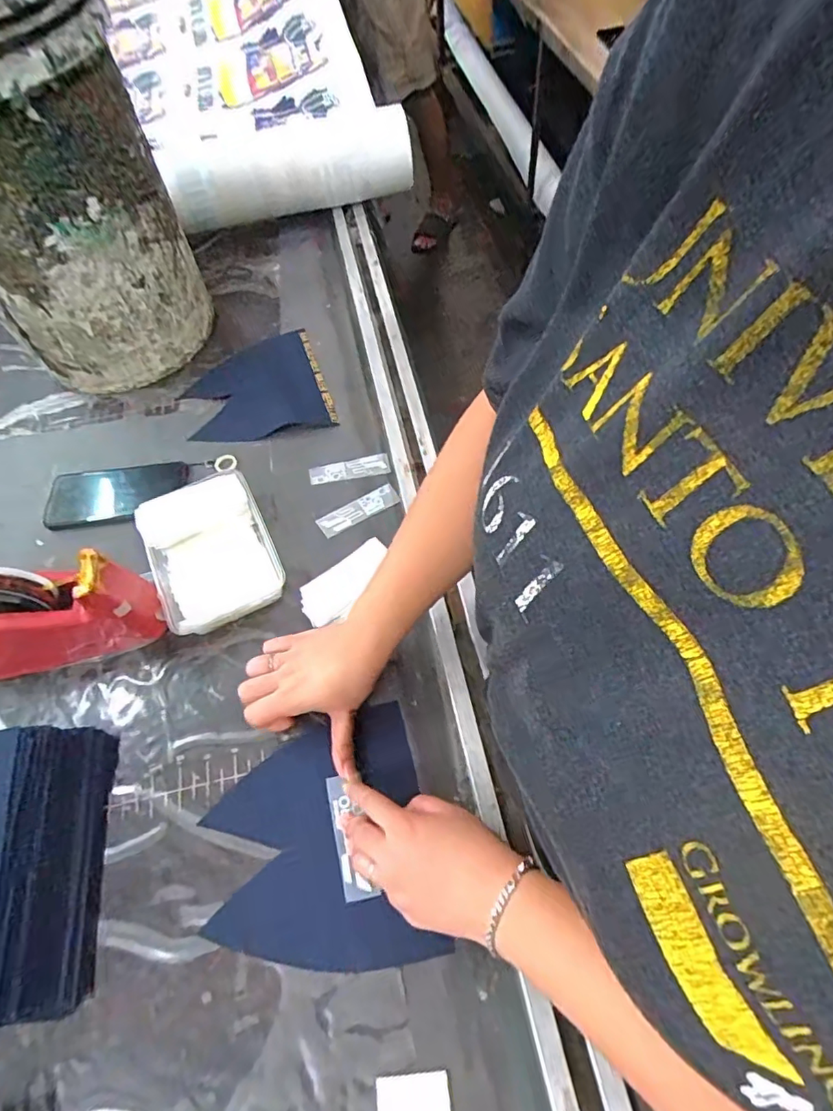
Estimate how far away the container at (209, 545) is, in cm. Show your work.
Opposite edges: (178, 489), (237, 620)
Actual span across the view ~ 15.3 cm
Span in the image = sqrt((237 - 178)**2 + (620 - 489)**2) = 144 px
Focal length ~ 540 px
Distance from the camera = focal length * actual span / span in the image = 540 * 15.3 / 144 = 57.4 cm
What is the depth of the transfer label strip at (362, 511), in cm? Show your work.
Opposite edges: (321, 530), (396, 492)
Actual span across the view ~ 9.5 cm
Span in the image = sqrt((396 - 321)**2 + (530 - 492)**2) = 84 px
Distance from the camera = focal length * actual span / span in the image = 540 * 9.5 / 84 = 61.1 cm
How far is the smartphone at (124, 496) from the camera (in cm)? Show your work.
Opposite edges: (46, 502), (187, 484)
Actual span across the view ~ 16.7 cm
Span in the image = sqrt((187 - 46)**2 + (502 - 484)**2) = 142 px
Distance from the camera = focal length * actual span / span in the image = 540 * 16.7 / 142 = 63.5 cm
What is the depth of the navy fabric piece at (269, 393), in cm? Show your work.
Opposite edges: (182, 398), (320, 371)
Actual span across the view ~ 18.6 cm
Span in the image = sqrt((320 - 182)**2 + (398 - 371)**2) = 141 px
Distance from the camera = focal length * actual span / span in the image = 540 * 18.6 / 141 = 71.2 cm
